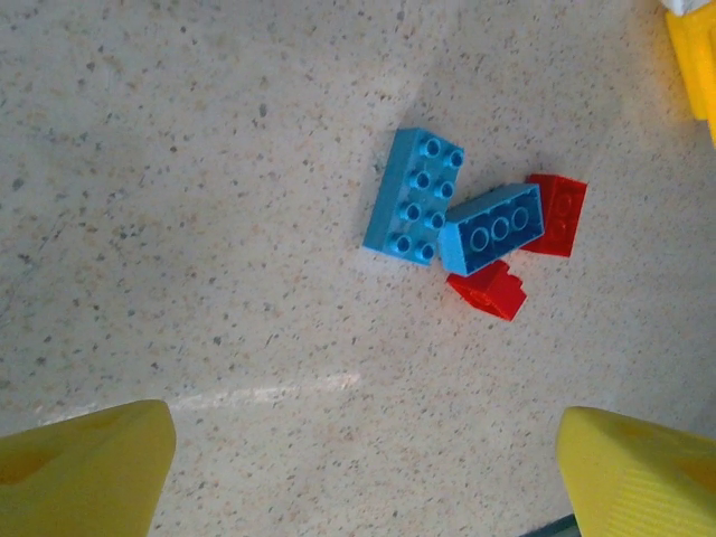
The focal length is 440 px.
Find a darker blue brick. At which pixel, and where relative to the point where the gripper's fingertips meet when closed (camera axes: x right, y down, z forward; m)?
(492, 229), offset (0.072, -0.055, 0.145)

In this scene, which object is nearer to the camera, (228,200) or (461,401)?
(228,200)

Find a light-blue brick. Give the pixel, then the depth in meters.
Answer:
[414,196], 0.213 meters

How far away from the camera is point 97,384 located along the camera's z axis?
17.9cm

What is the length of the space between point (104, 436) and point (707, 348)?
22.85 inches

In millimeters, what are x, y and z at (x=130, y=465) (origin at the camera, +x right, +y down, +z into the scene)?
(-41, 36, 78)

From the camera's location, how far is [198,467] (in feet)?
0.685

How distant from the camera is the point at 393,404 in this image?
0.262 metres

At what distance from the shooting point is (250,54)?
0.181 meters

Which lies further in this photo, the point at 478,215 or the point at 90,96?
the point at 478,215

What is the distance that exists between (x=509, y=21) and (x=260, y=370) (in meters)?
0.233

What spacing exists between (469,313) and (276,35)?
190 millimetres

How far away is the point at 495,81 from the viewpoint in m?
0.247

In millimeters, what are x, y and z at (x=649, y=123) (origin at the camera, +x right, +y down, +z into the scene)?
(223, -110, 329)

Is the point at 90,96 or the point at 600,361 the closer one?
the point at 90,96

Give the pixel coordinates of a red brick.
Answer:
(489, 289)

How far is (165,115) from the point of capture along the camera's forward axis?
0.171 metres

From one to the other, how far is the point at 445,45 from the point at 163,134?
0.149 metres

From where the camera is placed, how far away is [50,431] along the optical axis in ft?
0.246

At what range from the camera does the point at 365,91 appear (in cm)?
21.0
